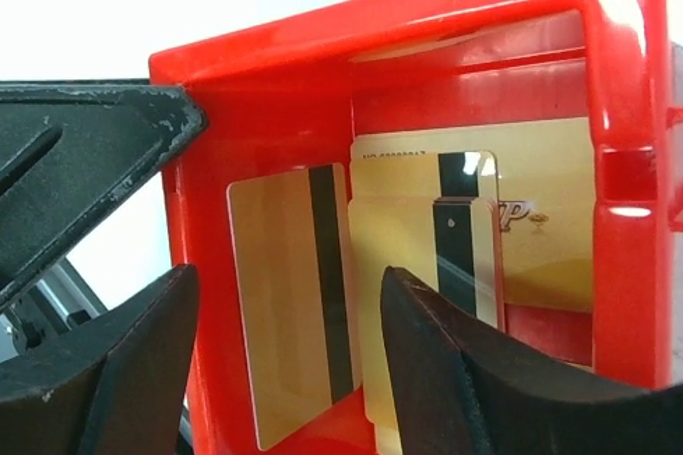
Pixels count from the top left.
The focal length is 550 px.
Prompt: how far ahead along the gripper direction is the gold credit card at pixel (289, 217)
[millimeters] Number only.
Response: 30

